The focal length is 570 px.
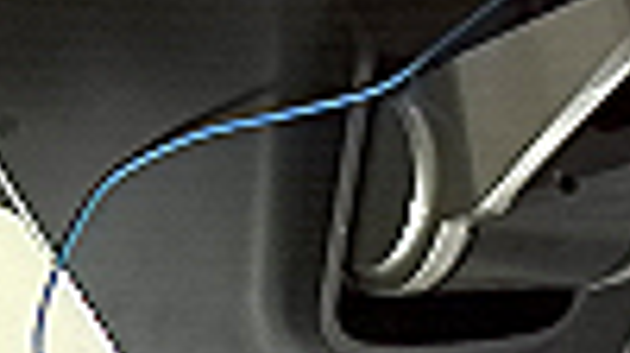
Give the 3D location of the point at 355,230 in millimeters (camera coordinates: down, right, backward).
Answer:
(29, 22, -314)

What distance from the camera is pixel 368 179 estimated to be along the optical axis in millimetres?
308

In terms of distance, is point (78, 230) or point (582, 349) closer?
point (78, 230)

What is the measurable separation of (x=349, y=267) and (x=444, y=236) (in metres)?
0.06

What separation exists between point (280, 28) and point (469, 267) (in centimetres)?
16.7

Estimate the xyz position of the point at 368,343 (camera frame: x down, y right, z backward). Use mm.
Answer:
(99, 31, -345)

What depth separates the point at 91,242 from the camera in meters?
0.30

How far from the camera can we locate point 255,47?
322mm

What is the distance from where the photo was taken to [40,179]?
28.2 centimetres

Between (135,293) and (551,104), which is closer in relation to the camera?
(551,104)

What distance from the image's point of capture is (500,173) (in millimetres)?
261

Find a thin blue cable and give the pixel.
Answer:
[204,135]

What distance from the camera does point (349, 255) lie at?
0.32 m

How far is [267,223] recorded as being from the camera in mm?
332

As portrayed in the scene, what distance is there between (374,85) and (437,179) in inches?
2.38

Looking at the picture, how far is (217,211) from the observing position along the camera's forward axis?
32.3 centimetres

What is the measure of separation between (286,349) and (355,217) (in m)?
0.10

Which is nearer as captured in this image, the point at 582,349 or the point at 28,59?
the point at 28,59
